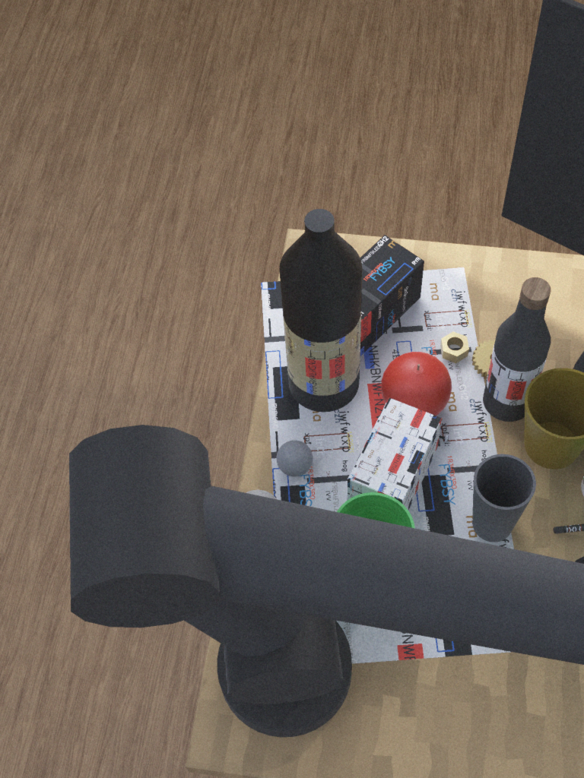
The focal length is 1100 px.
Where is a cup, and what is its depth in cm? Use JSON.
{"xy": [501, 490], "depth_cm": 123.0}
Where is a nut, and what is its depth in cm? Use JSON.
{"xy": [455, 340], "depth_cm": 137.3}
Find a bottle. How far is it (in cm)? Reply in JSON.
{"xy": [322, 315], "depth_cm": 116.0}
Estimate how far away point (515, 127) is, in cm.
260.5
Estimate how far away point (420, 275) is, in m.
1.372
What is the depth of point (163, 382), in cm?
227.9
